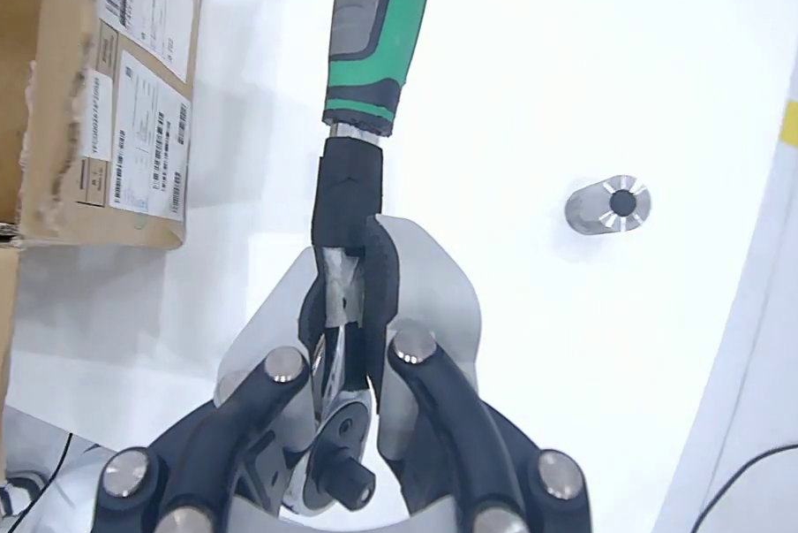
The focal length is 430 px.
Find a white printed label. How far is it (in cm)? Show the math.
Position in the image: (152, 114)
Endpoints: (145, 213), (156, 74)
Apparent size = √((156 - 145)² + (213 - 74)²) = 139 px
Real size ≈ 9.9 cm
Depth = focal length × real size / apparent size = 430 × 9.9 / 139 = 30.6 cm
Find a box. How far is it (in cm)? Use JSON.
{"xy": [7, 4], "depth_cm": 36.7}
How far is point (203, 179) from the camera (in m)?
0.36
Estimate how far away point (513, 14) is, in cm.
34.6
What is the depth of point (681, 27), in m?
0.34
